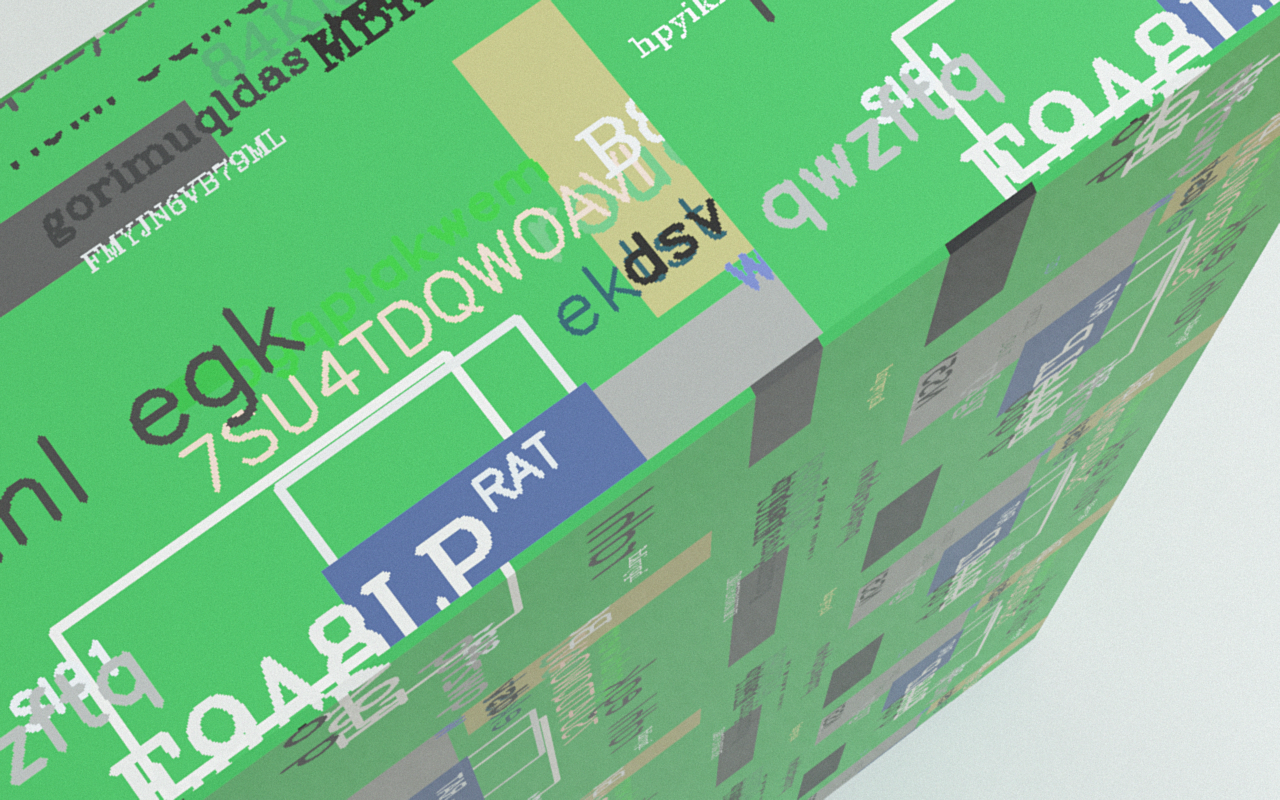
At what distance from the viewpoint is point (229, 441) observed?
8.34 inches

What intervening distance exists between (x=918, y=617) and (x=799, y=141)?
0.172 metres

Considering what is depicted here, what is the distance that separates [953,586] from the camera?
37.8 centimetres

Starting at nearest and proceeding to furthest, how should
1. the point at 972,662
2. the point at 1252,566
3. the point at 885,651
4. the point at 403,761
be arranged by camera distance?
the point at 403,761 < the point at 885,651 < the point at 972,662 < the point at 1252,566

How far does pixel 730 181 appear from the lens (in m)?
0.218

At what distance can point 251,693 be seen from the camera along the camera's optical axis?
0.206m

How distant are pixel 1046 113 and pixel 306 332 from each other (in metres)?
0.062

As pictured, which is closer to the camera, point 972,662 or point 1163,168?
point 1163,168

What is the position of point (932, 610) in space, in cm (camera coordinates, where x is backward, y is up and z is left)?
(-38.4, -3.0, -4.1)

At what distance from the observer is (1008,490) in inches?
13.33

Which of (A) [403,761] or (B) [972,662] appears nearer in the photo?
(A) [403,761]

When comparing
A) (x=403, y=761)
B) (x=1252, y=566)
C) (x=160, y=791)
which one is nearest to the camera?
(x=160, y=791)

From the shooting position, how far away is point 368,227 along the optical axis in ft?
0.712

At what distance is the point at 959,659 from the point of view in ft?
1.501

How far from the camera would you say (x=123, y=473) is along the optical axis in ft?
0.692

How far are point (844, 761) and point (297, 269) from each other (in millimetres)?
273

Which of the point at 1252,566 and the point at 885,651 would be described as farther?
the point at 1252,566

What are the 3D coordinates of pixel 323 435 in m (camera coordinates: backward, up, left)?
(-0.212, -0.003, 0.025)

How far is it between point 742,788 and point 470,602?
0.682 ft

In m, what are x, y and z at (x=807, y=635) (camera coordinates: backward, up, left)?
(-0.329, -0.028, -0.020)

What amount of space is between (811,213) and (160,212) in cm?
5.2

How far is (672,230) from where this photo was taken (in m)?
0.217

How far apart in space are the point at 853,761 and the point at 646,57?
27.8 cm
